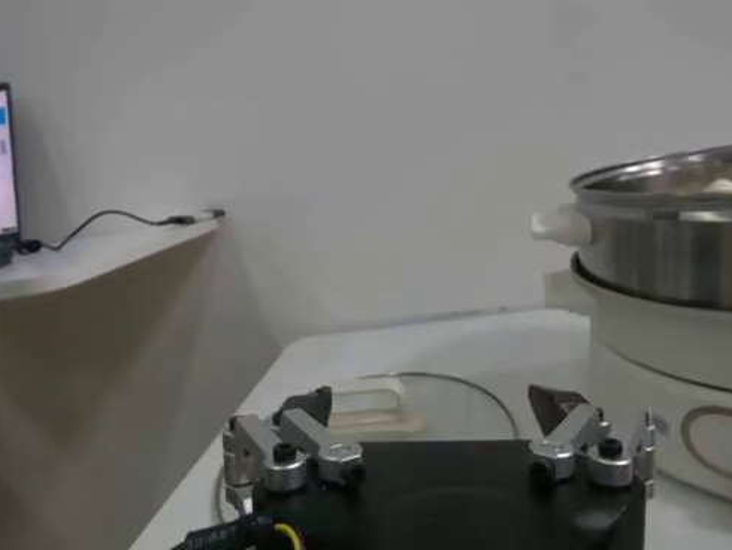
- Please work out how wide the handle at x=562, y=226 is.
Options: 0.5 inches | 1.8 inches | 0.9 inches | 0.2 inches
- 1.8 inches
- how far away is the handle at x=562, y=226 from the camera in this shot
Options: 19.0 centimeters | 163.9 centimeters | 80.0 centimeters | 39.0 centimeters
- 39.0 centimeters
